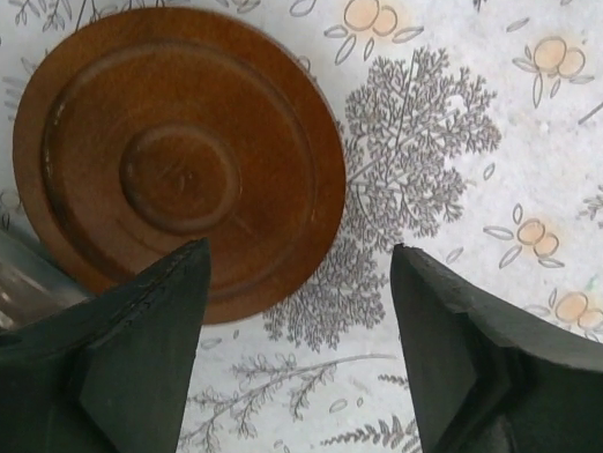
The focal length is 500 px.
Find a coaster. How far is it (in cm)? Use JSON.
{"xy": [179, 141], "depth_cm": 16.2}
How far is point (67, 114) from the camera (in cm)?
16.0
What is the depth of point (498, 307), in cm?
9.4
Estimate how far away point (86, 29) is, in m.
0.149
